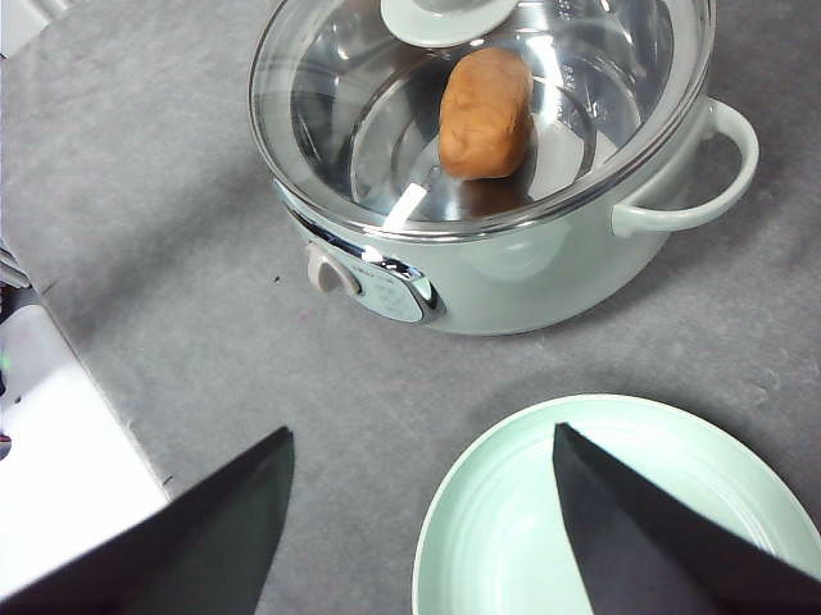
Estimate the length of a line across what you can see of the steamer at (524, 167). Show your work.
Actual size: about 23.2 cm
Edges: (268, 167), (756, 167)
Size in pixels = 756 - 268 = 488 px
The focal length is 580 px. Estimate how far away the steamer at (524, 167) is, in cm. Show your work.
Depth = focal length * actual size / size in pixels = 580 * 23.2 / 488 = 27.6 cm
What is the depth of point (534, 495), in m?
0.33
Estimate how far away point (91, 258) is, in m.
0.50
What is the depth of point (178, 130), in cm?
54.0
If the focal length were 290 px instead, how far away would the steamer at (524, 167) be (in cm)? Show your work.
Depth = focal length * actual size / size in pixels = 290 * 23.2 / 488 = 13.8 cm
